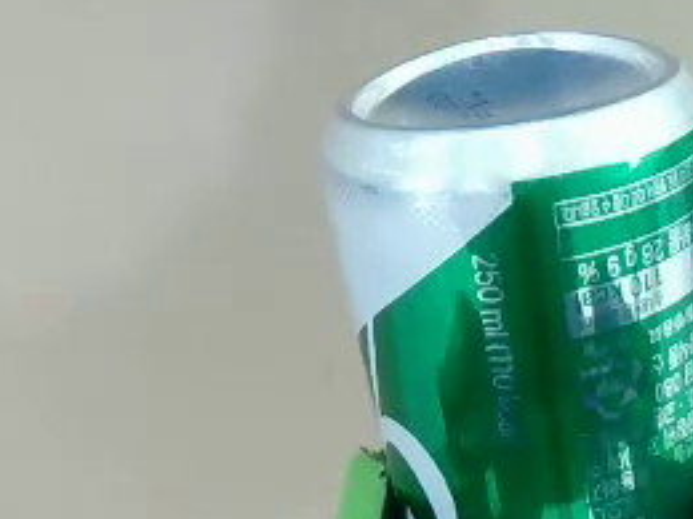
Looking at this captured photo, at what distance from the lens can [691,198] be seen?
108 millimetres

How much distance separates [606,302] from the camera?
0.106 m

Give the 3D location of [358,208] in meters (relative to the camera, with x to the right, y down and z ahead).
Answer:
(0.001, -0.006, 0.114)

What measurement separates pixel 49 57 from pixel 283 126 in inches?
3.25

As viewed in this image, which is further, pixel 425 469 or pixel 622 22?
pixel 622 22

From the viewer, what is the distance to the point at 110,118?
12.35 inches

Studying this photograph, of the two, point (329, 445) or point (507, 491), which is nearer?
point (507, 491)

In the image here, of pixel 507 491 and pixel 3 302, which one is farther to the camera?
pixel 3 302

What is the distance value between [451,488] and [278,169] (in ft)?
0.720

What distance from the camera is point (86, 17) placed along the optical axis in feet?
0.996

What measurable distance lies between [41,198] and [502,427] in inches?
9.46

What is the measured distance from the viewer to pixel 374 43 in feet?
1.059

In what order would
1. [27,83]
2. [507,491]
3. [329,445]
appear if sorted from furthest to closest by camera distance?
[329,445] > [27,83] > [507,491]

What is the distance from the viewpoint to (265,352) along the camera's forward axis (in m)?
0.346

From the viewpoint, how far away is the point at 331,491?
36.5 centimetres

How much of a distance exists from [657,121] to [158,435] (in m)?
0.276

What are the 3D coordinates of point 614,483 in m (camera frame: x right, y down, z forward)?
(0.032, 0.028, 0.114)

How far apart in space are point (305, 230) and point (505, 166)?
0.236m

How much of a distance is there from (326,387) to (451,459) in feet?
0.775

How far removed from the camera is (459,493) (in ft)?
0.394

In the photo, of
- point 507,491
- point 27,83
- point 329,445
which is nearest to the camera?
point 507,491

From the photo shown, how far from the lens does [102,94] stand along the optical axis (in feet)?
1.022

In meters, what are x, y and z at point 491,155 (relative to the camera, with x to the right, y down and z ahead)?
(0.015, -0.011, 0.102)
